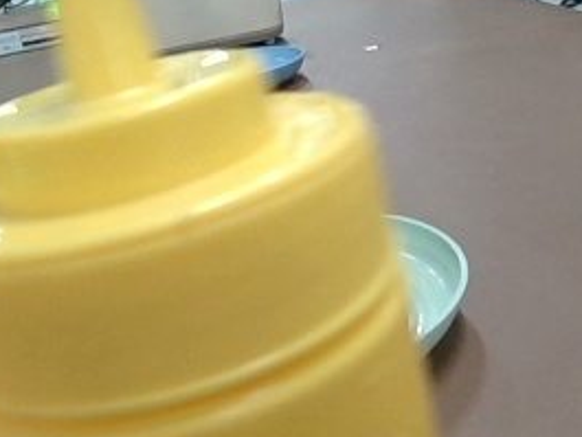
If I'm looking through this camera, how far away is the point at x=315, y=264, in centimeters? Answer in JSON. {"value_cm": 8.5}
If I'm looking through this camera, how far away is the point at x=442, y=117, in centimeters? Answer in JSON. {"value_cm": 73.5}
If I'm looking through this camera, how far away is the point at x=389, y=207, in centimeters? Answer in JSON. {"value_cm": 55.4}
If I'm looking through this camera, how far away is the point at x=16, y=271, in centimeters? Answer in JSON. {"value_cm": 8.3}
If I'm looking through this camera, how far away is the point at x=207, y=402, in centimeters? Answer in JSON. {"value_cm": 8.3}
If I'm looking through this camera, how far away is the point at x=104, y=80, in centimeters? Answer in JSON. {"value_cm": 9.0}
